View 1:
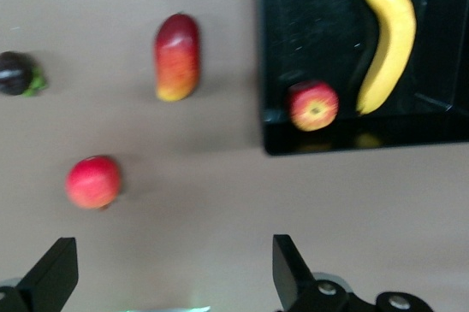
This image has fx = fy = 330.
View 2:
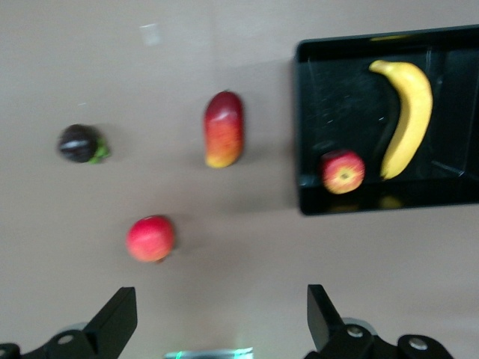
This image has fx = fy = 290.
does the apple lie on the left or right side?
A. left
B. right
B
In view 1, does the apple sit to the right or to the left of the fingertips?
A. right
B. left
A
